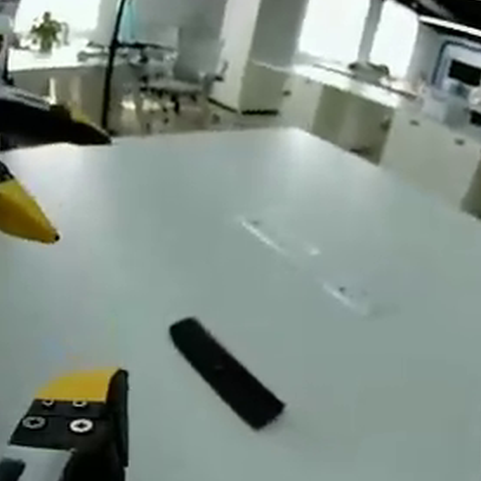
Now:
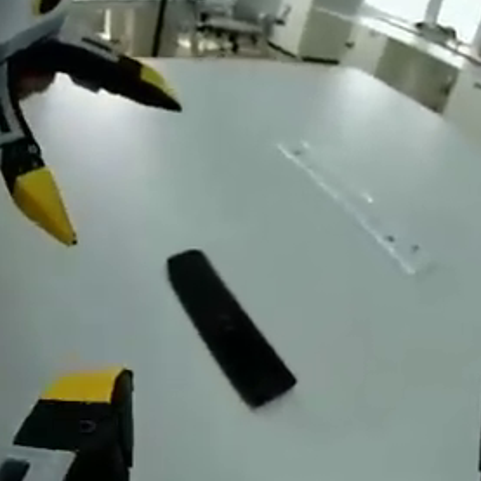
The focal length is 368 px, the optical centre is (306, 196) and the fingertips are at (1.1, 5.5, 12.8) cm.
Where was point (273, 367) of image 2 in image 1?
[263, 395]
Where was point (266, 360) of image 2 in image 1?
[256, 390]
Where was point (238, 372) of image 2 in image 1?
[238, 403]
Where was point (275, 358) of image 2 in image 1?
[263, 389]
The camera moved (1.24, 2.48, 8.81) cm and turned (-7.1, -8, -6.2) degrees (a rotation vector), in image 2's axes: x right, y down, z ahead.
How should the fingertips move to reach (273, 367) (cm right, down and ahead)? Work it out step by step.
Same point in image 1: (263, 395)
Lens distortion: too large to triangulate
Estimated depth ≈ 24.5 cm
Right of the camera ≈ -2.4 cm
Down from the camera ≈ 12.4 cm
From the fingertips = (right, down, depth) − fingertips = (-2.4, 12.4, 24.5) − (1.1, 5.5, 12.8) = (-3.5, 6.9, 11.7) cm
Between the fingers? no
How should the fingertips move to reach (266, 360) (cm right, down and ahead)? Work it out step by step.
Same point in image 1: (256, 390)
Lens distortion: too large to triangulate
Estimated depth ≈ 24.8 cm
Right of the camera ≈ -2.9 cm
Down from the camera ≈ 11.9 cm
From the fingertips = (right, down, depth) − fingertips = (-2.9, 11.9, 24.8) − (1.1, 5.5, 12.8) = (-4.0, 6.4, 12.0) cm
Between the fingers? no
